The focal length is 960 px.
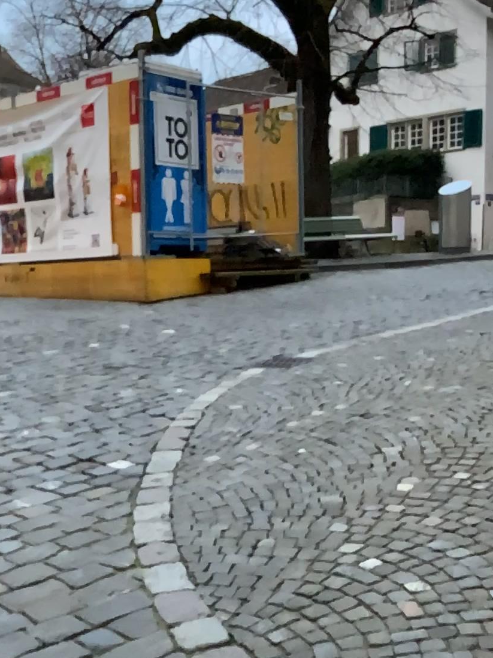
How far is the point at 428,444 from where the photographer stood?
4493mm

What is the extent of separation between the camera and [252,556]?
11.0 feet

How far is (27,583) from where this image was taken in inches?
123

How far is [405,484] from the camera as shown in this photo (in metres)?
3.95

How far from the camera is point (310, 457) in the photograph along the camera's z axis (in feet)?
14.7

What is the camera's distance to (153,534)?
3621 mm

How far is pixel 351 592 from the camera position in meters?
2.97

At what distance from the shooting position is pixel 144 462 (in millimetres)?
4557
